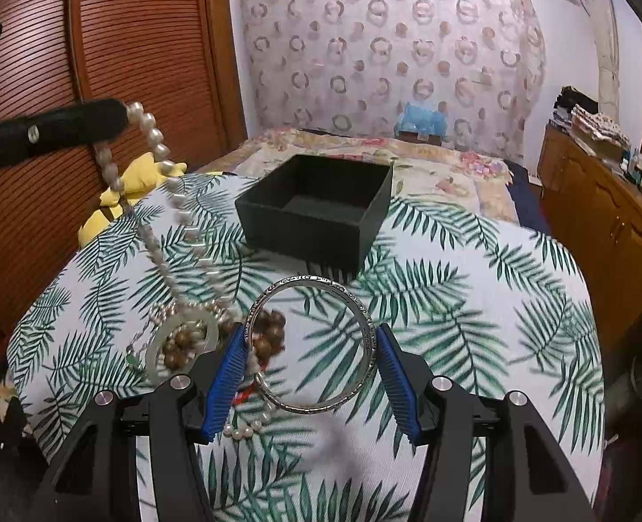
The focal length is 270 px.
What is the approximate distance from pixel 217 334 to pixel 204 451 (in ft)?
0.289

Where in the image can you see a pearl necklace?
(182,217)

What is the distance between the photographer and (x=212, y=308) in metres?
0.225

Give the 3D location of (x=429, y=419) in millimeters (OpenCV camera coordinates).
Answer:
(32, 46, 65)

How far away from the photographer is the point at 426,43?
1347 mm

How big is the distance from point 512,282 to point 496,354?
0.089 metres

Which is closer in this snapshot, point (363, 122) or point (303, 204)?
point (303, 204)

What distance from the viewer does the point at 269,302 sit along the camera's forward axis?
0.233m

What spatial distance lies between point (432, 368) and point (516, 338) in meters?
0.087

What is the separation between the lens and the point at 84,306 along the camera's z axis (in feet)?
0.768

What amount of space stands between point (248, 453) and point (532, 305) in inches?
10.70

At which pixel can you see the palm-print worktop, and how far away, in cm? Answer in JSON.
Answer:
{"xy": [468, 317], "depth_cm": 20.5}

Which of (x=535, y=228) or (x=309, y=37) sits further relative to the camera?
(x=309, y=37)

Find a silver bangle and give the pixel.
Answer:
(313, 344)

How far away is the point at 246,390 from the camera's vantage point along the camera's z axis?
6.88 inches

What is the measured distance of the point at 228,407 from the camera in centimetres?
8.1

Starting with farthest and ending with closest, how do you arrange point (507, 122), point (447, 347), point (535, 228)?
point (507, 122)
point (535, 228)
point (447, 347)

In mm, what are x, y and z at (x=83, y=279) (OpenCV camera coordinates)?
(-325, 25, 270)

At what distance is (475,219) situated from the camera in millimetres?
303

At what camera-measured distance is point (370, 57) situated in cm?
155.1
